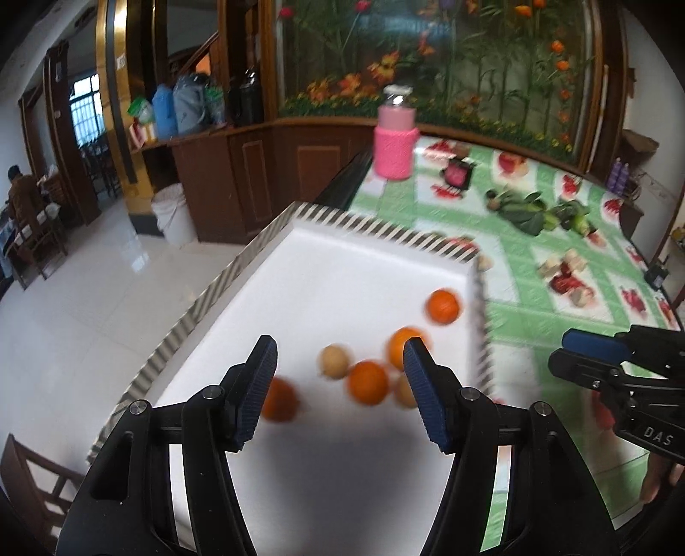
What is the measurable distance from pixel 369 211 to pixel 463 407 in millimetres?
348

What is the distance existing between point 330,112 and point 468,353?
1.32 m

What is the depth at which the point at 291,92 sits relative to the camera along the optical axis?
1128 millimetres

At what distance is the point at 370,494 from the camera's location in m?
0.12

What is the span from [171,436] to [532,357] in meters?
0.28

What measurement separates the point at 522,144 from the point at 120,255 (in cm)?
283.1

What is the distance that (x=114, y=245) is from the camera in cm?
167.1

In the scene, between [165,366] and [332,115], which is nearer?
[165,366]

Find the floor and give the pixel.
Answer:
[86, 321]

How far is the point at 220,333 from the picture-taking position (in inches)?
8.01

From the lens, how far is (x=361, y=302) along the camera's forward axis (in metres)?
0.24

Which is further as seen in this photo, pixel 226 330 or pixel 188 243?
pixel 188 243

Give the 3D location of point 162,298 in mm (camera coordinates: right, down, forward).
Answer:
(-1001, 109, 1257)

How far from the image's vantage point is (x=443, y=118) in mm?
1085

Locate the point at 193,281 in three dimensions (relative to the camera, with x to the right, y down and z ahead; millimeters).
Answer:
(-839, 12, 1361)

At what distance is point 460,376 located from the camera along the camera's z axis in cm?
18.9

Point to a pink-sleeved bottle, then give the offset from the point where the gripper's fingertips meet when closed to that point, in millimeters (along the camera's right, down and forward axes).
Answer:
[396,137], offset (104, -292, 291)

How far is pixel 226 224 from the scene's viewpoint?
4.884ft

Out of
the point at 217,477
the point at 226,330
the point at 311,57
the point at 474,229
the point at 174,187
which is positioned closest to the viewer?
the point at 217,477
